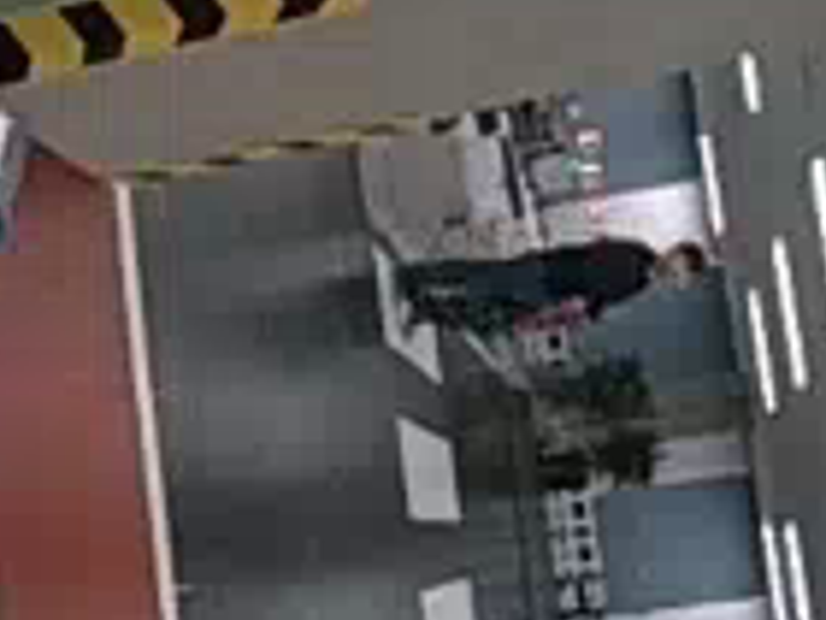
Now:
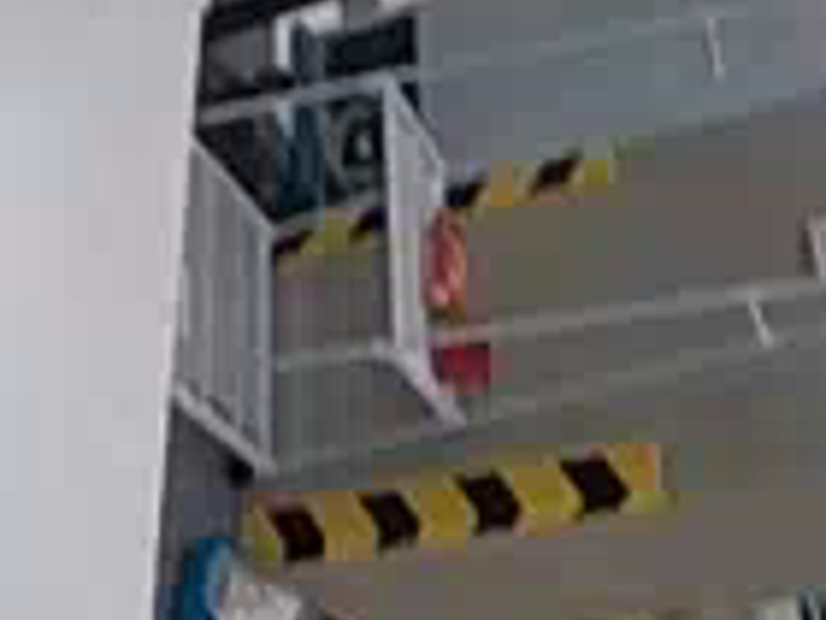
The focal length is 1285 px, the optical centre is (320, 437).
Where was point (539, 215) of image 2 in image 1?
out of view
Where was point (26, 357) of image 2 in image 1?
out of view
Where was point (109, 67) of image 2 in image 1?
out of view
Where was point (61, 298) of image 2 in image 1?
out of view
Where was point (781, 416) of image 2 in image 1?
out of view
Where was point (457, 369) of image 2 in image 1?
out of view
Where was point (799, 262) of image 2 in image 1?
out of view
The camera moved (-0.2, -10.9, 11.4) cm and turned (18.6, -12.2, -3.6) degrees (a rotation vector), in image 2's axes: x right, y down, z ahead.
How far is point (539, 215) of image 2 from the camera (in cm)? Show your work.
Match in image 1: out of view, so can't triangulate
Depth ≈ 245.5 cm
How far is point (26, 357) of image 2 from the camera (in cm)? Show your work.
Match in image 1: out of view, so can't triangulate
Depth ≈ 51.1 cm
